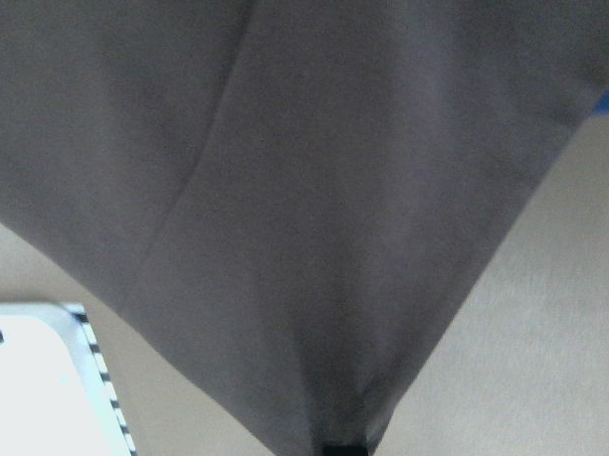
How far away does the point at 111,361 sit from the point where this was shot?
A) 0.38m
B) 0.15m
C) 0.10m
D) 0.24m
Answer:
D
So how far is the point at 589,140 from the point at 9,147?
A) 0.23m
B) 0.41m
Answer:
A
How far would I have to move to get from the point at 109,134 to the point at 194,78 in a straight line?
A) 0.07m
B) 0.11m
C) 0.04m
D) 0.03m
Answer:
C
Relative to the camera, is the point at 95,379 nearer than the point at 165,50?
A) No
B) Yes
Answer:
A
